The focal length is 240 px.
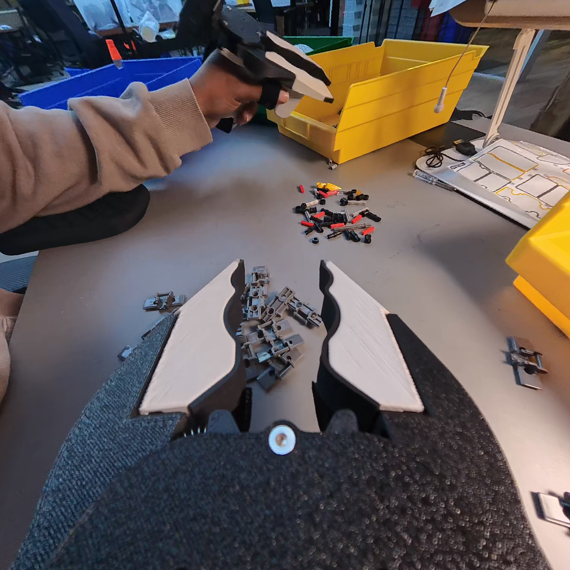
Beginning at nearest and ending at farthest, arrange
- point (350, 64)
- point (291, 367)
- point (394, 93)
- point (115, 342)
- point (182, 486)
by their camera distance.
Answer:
point (182, 486)
point (291, 367)
point (115, 342)
point (394, 93)
point (350, 64)

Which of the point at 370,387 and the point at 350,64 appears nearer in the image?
the point at 370,387

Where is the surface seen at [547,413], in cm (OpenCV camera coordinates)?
(16.7, 8.1, 15.2)

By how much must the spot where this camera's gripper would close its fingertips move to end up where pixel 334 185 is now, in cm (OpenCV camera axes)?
(6.8, -12.3, 17.7)

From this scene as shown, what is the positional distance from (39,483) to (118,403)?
0.166m

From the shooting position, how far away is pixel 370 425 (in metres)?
0.065

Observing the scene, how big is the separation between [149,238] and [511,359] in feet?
1.215

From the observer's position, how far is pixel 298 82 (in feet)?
0.967

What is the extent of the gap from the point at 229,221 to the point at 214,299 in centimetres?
22.6

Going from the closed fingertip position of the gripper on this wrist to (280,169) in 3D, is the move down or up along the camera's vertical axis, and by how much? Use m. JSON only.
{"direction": "up", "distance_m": 0.173}

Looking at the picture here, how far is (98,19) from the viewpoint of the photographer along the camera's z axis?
1.861 m

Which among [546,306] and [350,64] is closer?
[546,306]

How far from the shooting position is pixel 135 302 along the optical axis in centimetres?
23.4

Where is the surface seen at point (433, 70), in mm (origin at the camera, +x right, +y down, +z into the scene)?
(214, -308, 343)

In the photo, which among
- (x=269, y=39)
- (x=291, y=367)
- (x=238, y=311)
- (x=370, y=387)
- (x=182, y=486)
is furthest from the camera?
(x=269, y=39)

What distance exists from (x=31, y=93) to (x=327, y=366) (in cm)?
64.7

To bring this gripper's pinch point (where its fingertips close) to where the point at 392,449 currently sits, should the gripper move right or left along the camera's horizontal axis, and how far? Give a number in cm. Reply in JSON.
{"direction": "right", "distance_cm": 2.3}

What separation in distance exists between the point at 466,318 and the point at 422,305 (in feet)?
0.109

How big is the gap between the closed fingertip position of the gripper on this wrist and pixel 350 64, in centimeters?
55.3

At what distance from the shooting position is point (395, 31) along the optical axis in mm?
3884

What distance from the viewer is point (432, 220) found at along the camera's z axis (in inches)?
10.98

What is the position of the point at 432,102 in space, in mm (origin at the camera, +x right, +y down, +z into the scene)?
(239, -297, 389)

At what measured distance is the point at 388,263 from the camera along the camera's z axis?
0.241m

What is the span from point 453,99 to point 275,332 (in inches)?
20.26

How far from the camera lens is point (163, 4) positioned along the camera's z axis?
6.371ft

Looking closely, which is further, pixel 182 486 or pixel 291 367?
pixel 291 367

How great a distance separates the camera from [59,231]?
0.288 m
